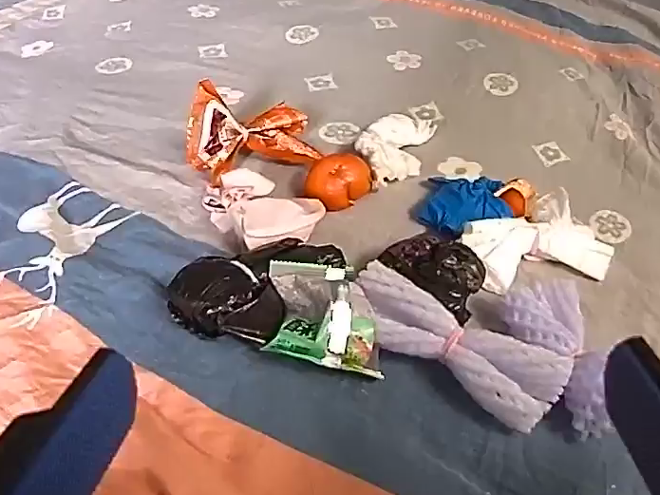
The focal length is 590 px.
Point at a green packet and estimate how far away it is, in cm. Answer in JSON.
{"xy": [327, 340], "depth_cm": 34.6}
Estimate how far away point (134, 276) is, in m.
0.400
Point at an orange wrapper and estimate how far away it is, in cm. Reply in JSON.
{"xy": [241, 131], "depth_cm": 52.8}
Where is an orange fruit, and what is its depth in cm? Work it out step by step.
Position in the image: (338, 180)
Edge pixels: (312, 164), (364, 195)
Apparent size = √((364 - 312)² + (195 - 164)²) = 61 px
Real size ≈ 5.2 cm
Distance = focal length × real size / apparent size = 590 × 5.2 / 61 = 50.3 cm
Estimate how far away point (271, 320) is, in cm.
36.1
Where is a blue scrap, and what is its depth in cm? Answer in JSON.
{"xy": [455, 202], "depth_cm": 49.5}
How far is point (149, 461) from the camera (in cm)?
27.9
